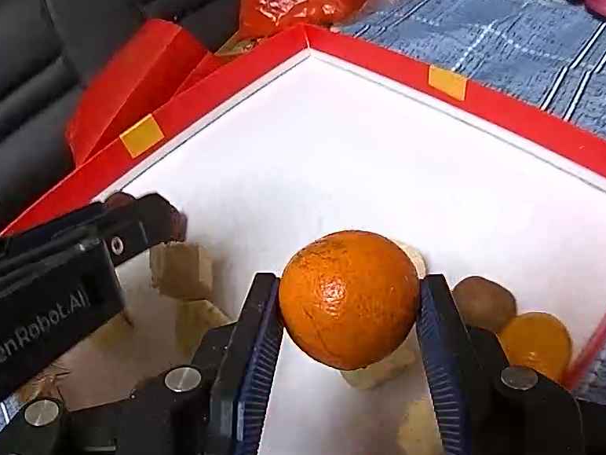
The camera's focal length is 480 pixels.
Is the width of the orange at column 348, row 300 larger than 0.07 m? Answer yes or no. no
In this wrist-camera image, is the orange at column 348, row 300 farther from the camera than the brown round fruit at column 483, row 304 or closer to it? closer
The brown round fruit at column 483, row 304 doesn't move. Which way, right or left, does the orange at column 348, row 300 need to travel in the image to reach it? right
